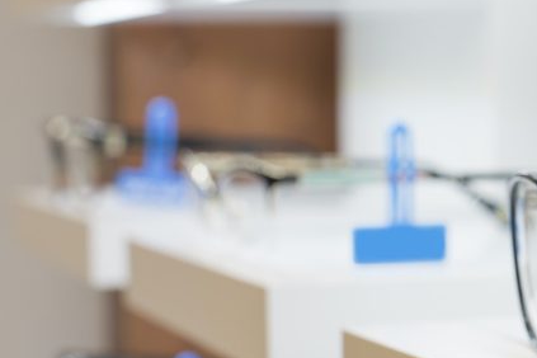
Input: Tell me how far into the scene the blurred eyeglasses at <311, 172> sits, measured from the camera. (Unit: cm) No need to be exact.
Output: The blurred eyeglasses at <311, 172> sits about 101 centimetres away.
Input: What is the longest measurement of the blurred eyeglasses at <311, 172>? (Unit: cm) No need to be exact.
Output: It measures roughly 13 centimetres.
